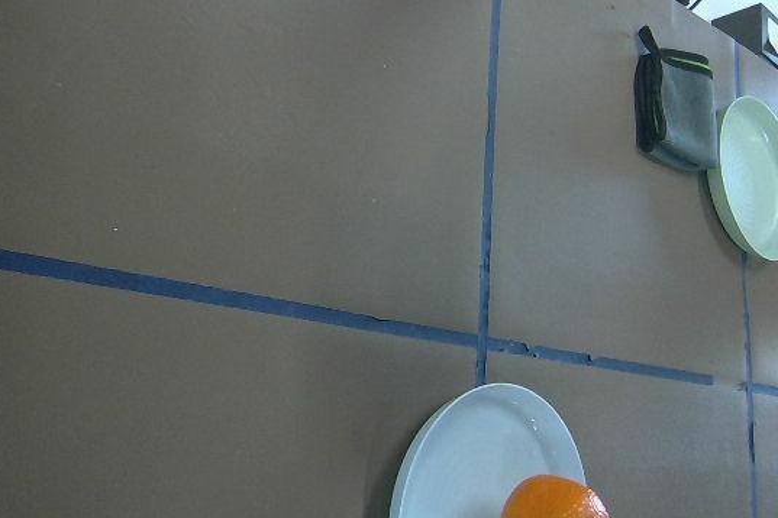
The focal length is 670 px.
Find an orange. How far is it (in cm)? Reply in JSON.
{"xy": [554, 508], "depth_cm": 42.4}
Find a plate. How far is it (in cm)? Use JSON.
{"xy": [743, 183], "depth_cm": 75.7}
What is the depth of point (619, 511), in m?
0.560
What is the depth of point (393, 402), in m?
0.450
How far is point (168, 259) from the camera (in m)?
0.379
